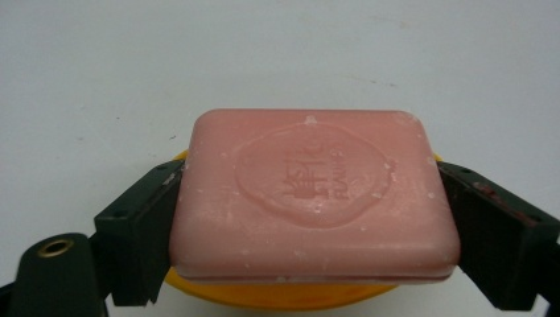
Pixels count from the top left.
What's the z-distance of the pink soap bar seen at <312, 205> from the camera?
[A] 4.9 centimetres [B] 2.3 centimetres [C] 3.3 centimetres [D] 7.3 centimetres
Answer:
D
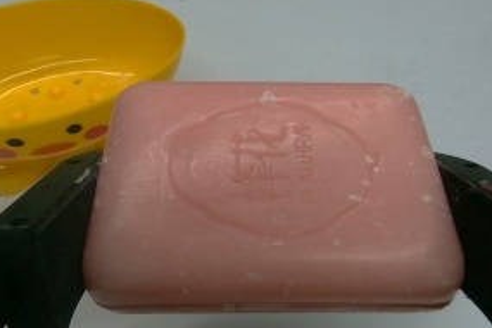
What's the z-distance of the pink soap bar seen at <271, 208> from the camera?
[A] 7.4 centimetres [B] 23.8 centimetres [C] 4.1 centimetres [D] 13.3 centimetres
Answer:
A
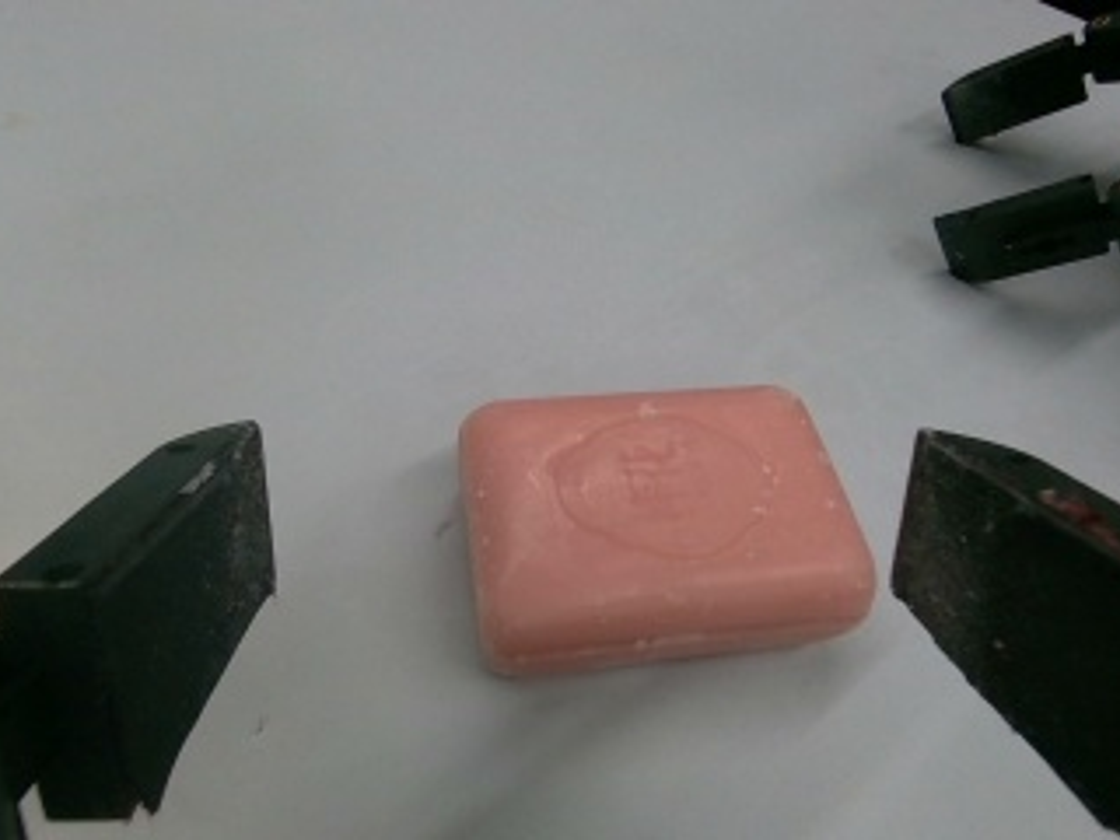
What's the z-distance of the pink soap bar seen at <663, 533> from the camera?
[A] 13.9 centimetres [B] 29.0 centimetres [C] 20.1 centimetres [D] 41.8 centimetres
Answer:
A
